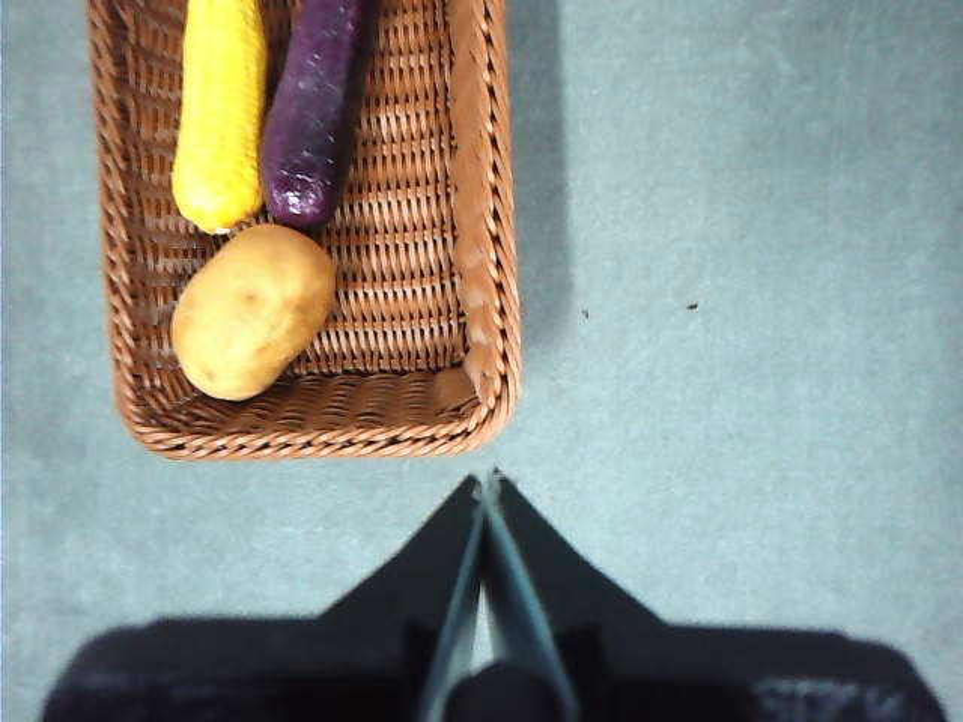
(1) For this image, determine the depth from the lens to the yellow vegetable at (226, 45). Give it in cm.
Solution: 31.5 centimeters
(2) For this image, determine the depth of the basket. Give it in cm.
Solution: 35.9 centimeters
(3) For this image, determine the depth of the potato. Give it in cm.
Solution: 30.0 centimeters
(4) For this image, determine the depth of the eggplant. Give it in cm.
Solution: 31.0 centimeters
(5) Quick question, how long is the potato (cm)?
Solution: 8.6 centimeters
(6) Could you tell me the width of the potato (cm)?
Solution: 5.6 centimeters
